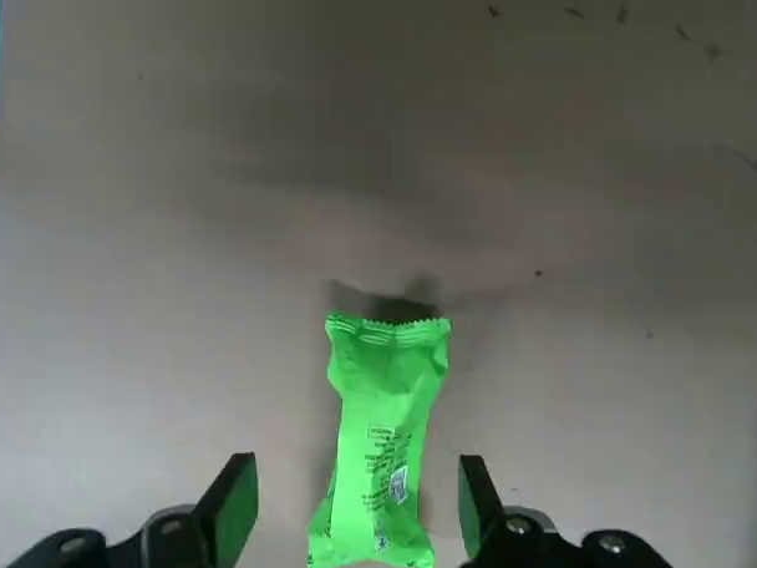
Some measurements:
whats the distance gripper tips -> the green chips

Around 31 mm.

